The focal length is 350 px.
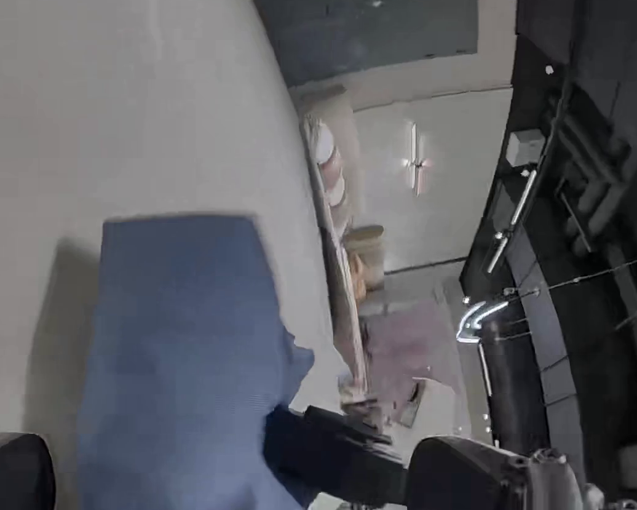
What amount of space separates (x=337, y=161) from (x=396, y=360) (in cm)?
523.1

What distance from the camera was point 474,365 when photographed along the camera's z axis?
6.09m

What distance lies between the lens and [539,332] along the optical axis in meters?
4.12

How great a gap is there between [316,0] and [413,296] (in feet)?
19.99

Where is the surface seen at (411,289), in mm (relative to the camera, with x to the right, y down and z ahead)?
(1899, 673, 7028)

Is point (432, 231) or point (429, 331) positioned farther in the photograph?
point (429, 331)

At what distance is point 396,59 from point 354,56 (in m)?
0.40

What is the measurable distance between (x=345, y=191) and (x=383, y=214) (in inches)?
46.12

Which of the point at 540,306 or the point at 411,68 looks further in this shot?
the point at 540,306

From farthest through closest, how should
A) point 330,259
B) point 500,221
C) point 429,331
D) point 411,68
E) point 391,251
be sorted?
point 429,331 > point 391,251 > point 500,221 > point 411,68 > point 330,259

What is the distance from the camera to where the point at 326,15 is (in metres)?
2.46

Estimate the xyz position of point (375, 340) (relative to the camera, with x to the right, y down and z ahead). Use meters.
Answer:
(1.292, 1.823, 7.470)

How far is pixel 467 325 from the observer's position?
13.372ft

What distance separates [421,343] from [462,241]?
2519mm

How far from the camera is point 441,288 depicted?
708.8 cm

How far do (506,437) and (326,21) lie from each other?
6.47m

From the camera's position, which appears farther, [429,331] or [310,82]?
[429,331]

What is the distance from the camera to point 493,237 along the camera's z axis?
537.8cm

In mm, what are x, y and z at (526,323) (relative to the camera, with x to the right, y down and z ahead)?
(3075, 923, 4570)

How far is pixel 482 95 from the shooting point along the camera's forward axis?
10.726 feet

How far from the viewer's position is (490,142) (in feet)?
12.65

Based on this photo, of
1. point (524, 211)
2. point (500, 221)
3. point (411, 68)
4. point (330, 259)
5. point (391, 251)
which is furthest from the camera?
point (391, 251)

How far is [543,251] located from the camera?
3910mm
